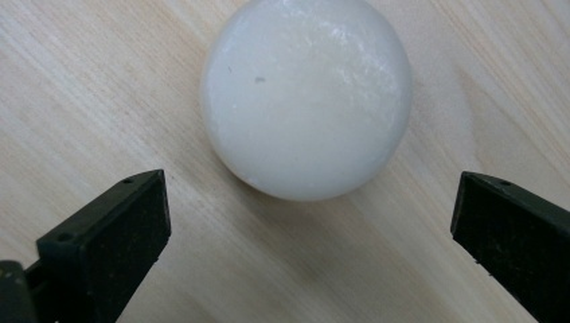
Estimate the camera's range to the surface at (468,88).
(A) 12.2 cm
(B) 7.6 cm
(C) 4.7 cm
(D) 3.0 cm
(A)
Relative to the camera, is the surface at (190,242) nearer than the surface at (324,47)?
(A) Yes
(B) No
(B)
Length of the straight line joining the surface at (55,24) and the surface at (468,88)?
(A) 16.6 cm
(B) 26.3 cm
(A)
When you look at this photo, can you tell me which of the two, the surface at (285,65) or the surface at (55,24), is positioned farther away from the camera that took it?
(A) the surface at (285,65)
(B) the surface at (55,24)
(B)
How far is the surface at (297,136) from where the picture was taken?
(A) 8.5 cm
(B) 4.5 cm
(A)
